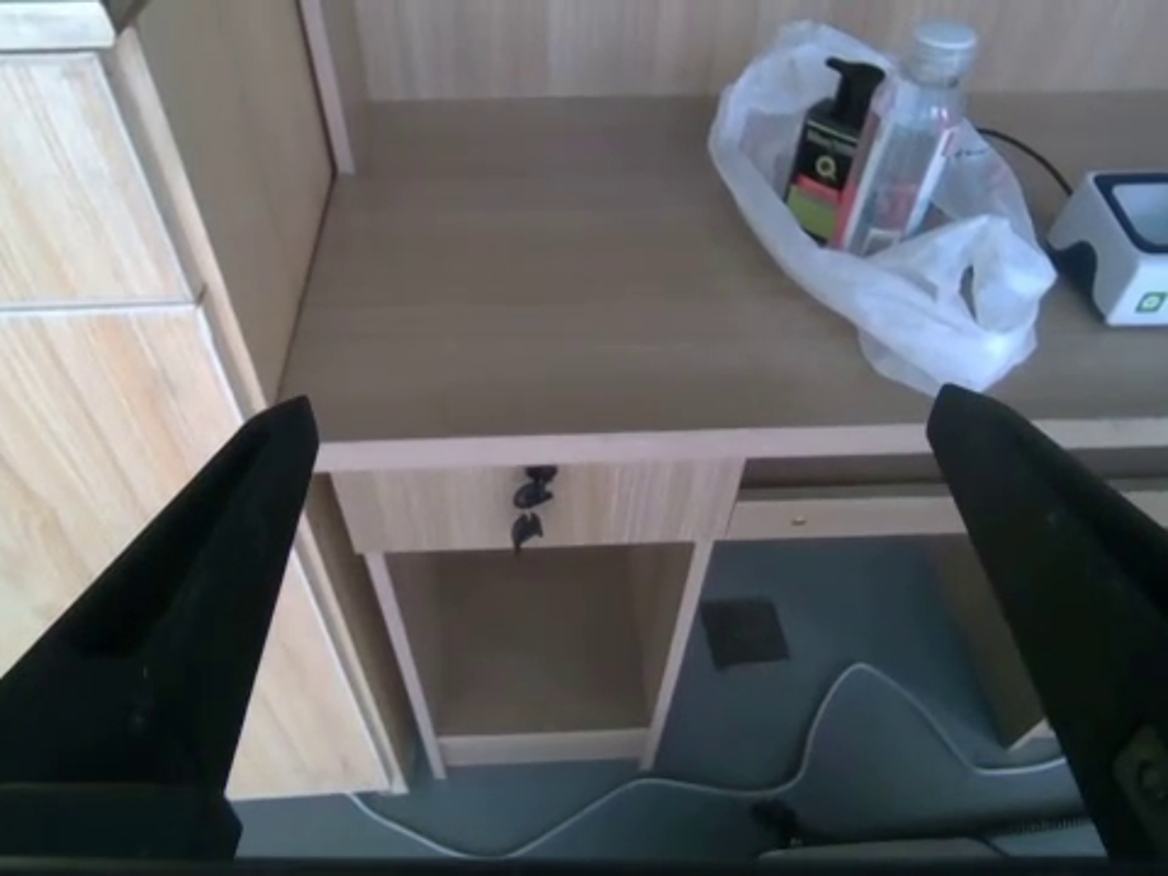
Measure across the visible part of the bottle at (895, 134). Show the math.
True span: about 5.2 cm
Edge pixels: (868, 125), (946, 151)
Apparent span = sqrt((946 - 868)^2 + (151 - 125)^2) = 82 px
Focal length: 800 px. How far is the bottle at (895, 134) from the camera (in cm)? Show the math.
Distance from the camera = focal length * true span / apparent span = 800 * 5.2 / 82 = 50.7 cm
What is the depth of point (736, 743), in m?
1.057
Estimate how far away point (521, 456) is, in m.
0.524
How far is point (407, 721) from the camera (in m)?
0.977
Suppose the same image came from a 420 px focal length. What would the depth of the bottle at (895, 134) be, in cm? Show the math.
Distance from the camera = focal length * true span / apparent span = 420 * 5.2 / 82 = 26.6 cm
